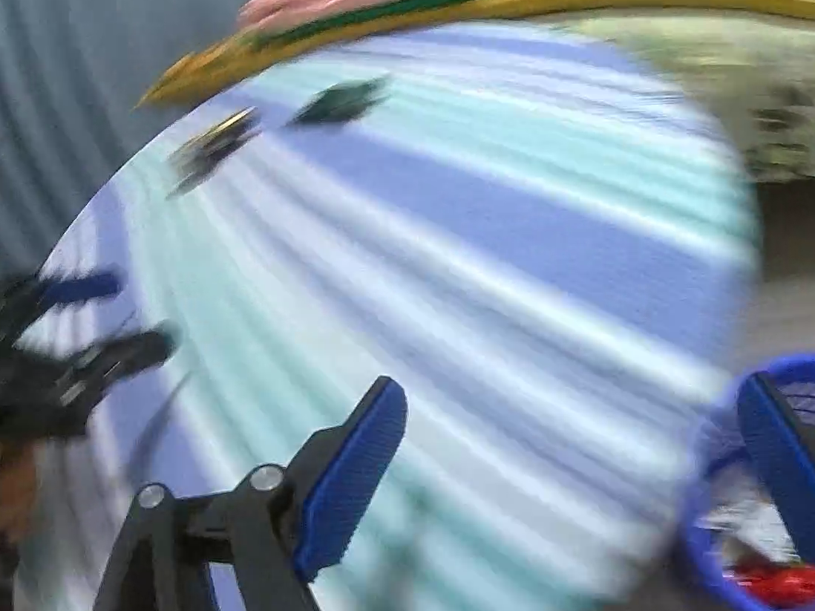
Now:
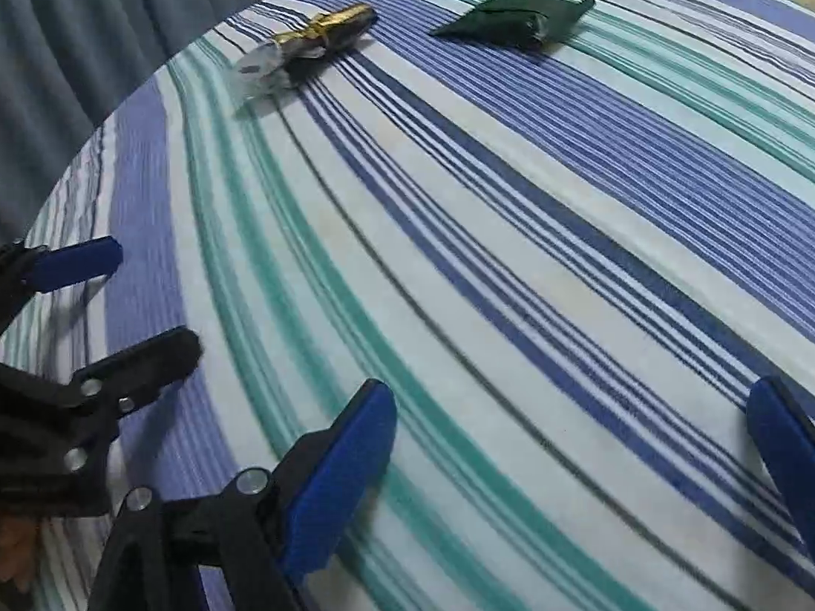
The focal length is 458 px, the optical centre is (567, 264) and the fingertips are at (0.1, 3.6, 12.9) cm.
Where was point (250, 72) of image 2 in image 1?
[173, 166]
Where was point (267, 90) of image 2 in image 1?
[187, 179]
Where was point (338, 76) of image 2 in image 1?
[231, 163]
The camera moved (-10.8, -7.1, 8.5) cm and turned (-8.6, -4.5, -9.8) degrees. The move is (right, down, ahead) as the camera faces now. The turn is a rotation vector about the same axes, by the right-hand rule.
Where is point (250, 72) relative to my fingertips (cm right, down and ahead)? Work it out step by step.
Match in image 1: (173, 166)
Lens distortion: too large to triangulate
Depth ≈ 18.5 cm
Right of the camera ≈ -17.0 cm
Down from the camera ≈ -10.3 cm
From the fingertips = (right, down, depth) - fingertips = (-17.0, -10.3, 18.5) - (0.1, 3.6, 12.9) = (-17.1, -13.9, 5.6) cm
Would closing now pinch that exact spot? no
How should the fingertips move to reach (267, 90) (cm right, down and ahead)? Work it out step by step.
Match in image 1: (187, 179)
Lens distortion: too large to triangulate
Depth ≈ 21.0 cm
Right of the camera ≈ -17.5 cm
Down from the camera ≈ -10.2 cm
From the fingertips = (right, down, depth) - fingertips = (-17.5, -10.2, 21.0) - (0.1, 3.6, 12.9) = (-17.6, -13.8, 8.1) cm
Would closing now pinch that exact spot? no
